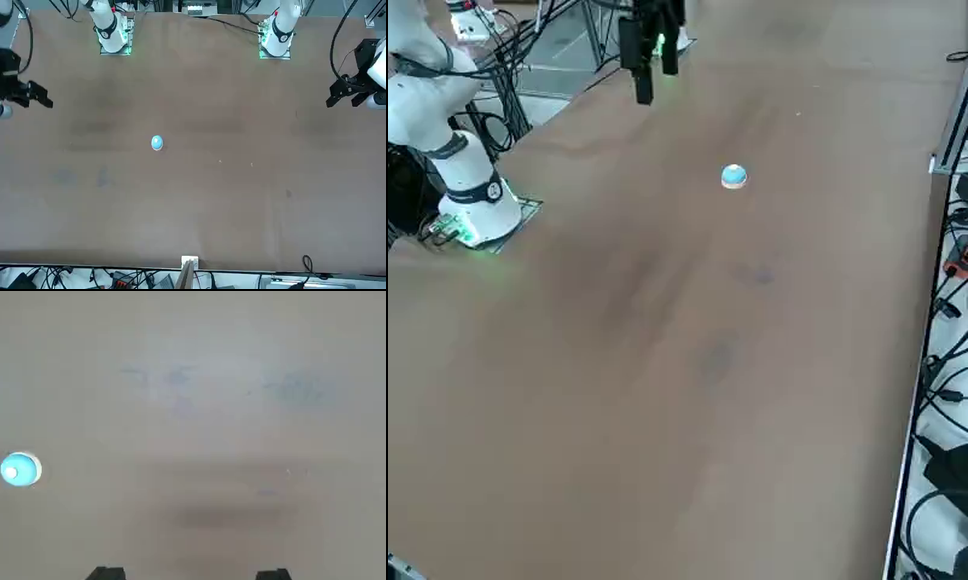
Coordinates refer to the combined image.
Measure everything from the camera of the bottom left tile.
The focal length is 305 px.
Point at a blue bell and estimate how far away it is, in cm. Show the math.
Pixel: (20, 468)
Endpoints: (21, 451), (21, 486)
Size in the image = 486 − 451 = 35 px
Real size ≈ 6.2 cm
Distance from the camera = focal length × real size ÷ size in the image = 305 × 6.2 ÷ 35 = 54.0 cm
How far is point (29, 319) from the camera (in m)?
0.502
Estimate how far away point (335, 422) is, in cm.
54.5
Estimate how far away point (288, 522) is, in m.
0.591
